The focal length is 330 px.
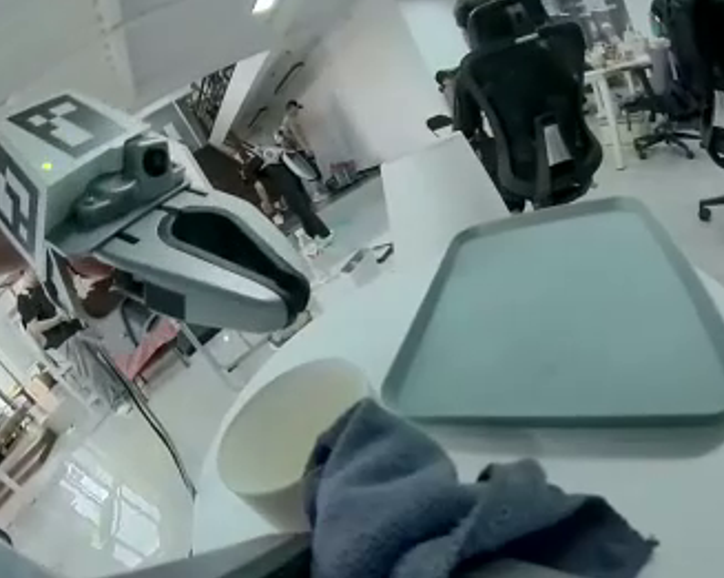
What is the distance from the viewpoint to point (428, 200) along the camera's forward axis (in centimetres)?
51.6

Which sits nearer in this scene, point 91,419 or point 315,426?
point 315,426

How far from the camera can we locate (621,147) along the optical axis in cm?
218.7

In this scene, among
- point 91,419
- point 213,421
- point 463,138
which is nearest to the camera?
point 463,138

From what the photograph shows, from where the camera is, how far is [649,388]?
160 mm

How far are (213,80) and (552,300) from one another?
20.179 ft

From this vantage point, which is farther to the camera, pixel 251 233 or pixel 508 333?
pixel 508 333

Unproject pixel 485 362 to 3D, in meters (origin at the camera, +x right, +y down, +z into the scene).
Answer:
(0.096, 0.054, 0.247)

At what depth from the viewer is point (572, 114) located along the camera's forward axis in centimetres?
123.0

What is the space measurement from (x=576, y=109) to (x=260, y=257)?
157.7 cm

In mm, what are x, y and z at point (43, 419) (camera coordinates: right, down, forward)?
(-3939, 1392, 2880)

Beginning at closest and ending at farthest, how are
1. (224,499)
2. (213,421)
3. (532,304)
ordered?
1. (224,499)
2. (532,304)
3. (213,421)

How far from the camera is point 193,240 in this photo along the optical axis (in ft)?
0.638

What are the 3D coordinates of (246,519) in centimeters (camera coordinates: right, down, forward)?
(-8.9, 17.4, 20.7)

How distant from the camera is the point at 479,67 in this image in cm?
125.7

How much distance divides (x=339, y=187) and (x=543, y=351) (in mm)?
5322

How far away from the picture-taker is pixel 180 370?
8.924 ft

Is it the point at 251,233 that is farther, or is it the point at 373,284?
the point at 373,284

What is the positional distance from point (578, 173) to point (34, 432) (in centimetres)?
551.3

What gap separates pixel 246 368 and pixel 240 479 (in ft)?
7.031

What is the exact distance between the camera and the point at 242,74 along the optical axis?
15.107 feet

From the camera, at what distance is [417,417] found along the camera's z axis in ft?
0.703

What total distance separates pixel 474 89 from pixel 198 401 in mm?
2379
